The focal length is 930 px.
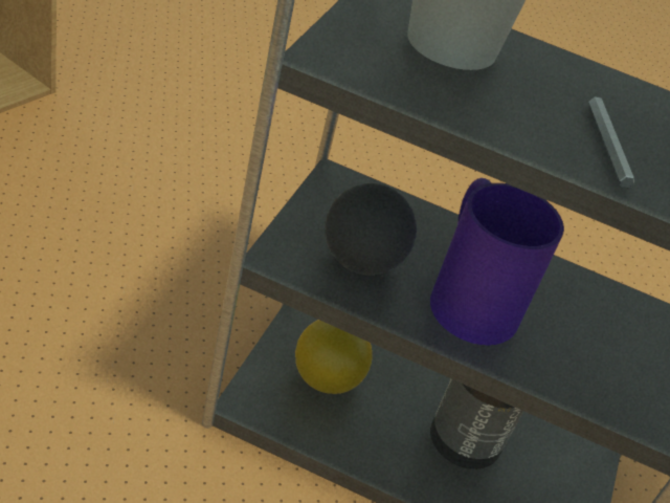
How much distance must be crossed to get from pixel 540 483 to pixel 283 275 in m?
0.305

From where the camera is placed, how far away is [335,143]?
113.4cm

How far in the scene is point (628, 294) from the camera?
0.736 meters

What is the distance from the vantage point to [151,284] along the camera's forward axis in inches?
35.36

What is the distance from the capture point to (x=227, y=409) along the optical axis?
78.6 centimetres

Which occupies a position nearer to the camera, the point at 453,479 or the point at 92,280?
the point at 453,479

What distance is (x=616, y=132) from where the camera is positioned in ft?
1.911

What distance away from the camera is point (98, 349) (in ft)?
2.715

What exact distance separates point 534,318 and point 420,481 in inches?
7.03

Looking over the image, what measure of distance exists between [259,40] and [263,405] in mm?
637

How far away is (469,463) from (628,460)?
174mm

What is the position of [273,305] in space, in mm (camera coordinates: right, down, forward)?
(-59, 52, 910)

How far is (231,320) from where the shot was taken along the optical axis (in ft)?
2.309

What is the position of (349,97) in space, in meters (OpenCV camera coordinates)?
(0.008, -0.091, 0.555)

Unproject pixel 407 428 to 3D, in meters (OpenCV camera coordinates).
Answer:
(0.063, 0.153, 0.809)

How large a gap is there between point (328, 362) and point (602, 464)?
26.7cm

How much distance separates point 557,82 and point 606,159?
84 millimetres

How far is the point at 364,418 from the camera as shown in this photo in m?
0.807

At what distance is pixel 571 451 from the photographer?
82.7 centimetres
